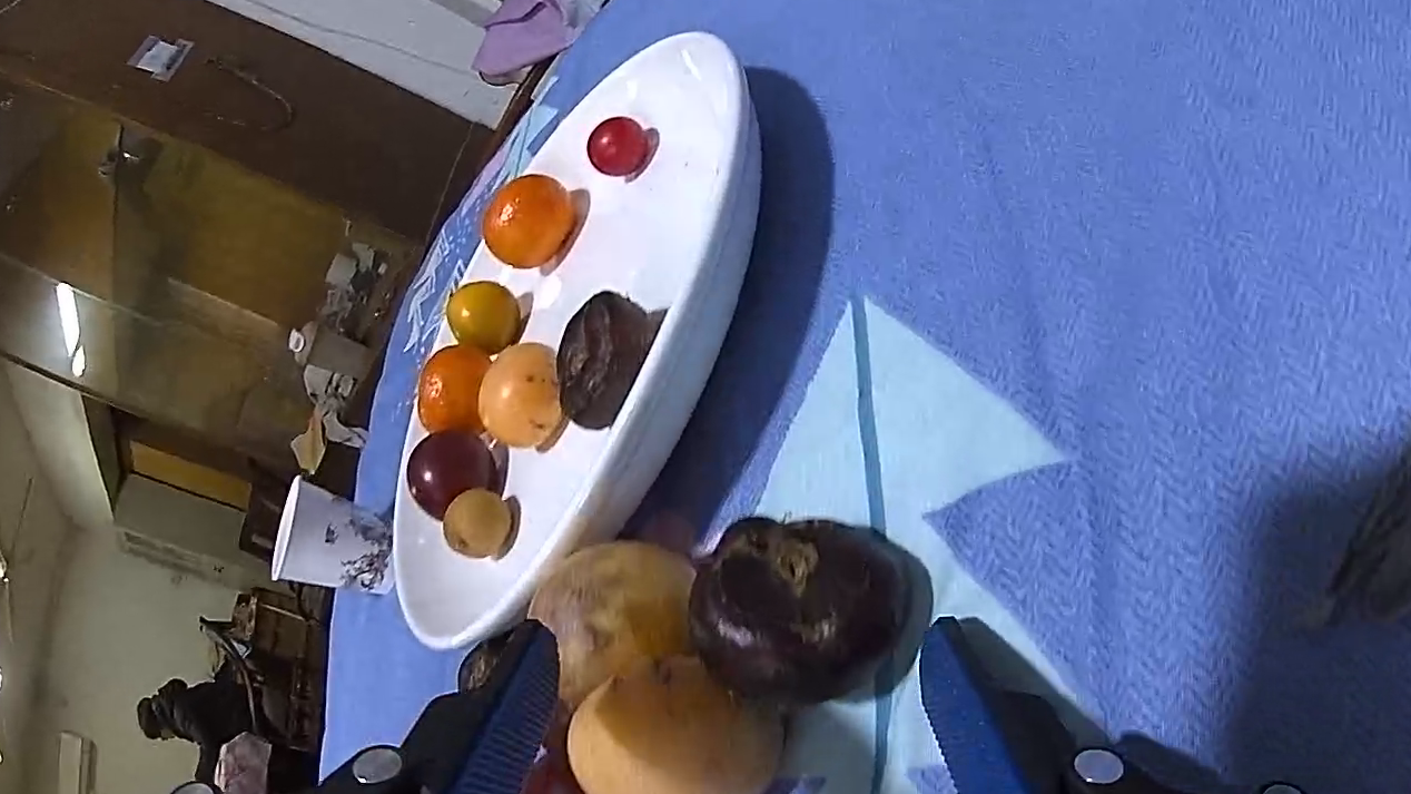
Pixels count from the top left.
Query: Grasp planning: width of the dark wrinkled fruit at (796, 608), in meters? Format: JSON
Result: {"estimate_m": 0.040}
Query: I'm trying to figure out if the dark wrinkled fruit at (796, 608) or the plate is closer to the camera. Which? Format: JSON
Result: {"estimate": "dark wrinkled fruit"}
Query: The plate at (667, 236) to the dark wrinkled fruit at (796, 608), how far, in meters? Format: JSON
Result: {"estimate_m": 0.166}
